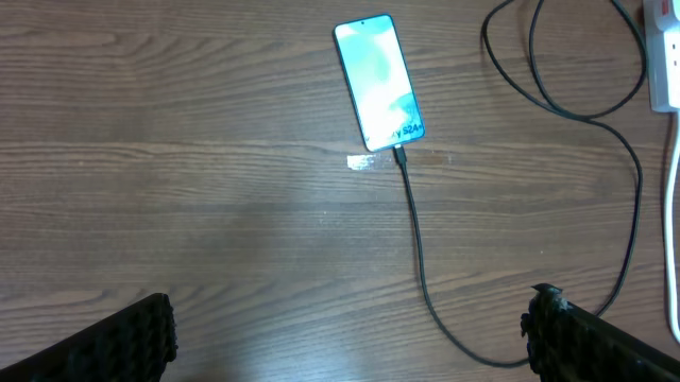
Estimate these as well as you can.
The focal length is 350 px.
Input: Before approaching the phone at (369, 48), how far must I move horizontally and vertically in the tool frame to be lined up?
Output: right 34 mm and up 45 mm
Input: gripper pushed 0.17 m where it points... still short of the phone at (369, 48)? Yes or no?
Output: yes
